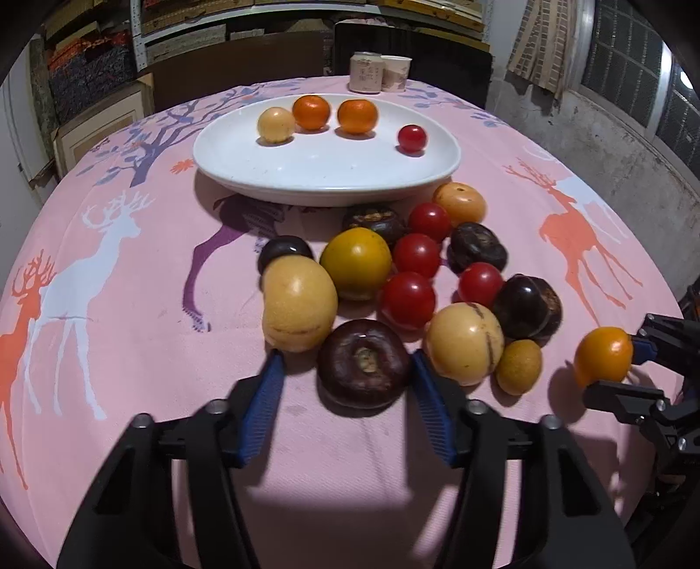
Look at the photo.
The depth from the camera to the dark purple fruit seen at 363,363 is 4.2 inches.
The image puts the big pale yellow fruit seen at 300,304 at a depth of 4.1 inches.
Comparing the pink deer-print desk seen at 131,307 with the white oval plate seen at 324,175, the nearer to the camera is the pink deer-print desk.
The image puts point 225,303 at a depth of 5.6 inches.
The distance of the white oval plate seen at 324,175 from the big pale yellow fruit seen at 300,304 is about 5.8 inches.
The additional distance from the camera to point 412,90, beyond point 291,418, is 14.4 inches.
